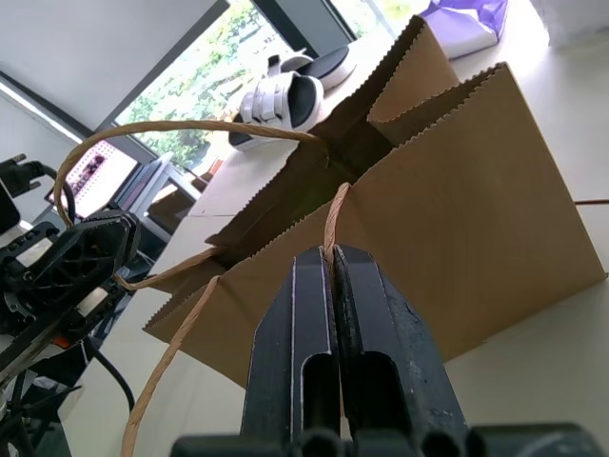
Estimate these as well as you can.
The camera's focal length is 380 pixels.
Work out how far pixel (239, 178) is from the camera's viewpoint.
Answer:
67.8 centimeters
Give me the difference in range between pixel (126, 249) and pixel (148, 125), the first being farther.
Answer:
4.7 centimeters
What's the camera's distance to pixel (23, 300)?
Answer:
19.0 centimeters
